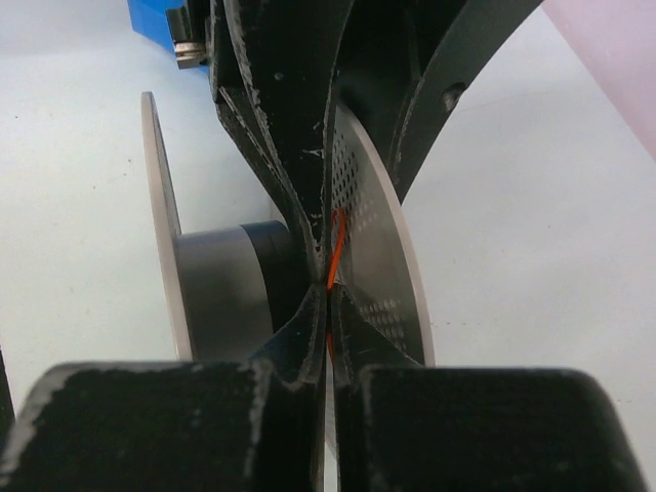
The estimated depth of point (x=527, y=322) from the camera is 36 cm.
Of point (x=185, y=89) and point (x=561, y=112), the one farther from the camera is point (x=561, y=112).
Measured from the camera, point (x=176, y=289) is 11 cm away.
From the viewpoint of this photo, point (x=418, y=98) is 11 cm away.
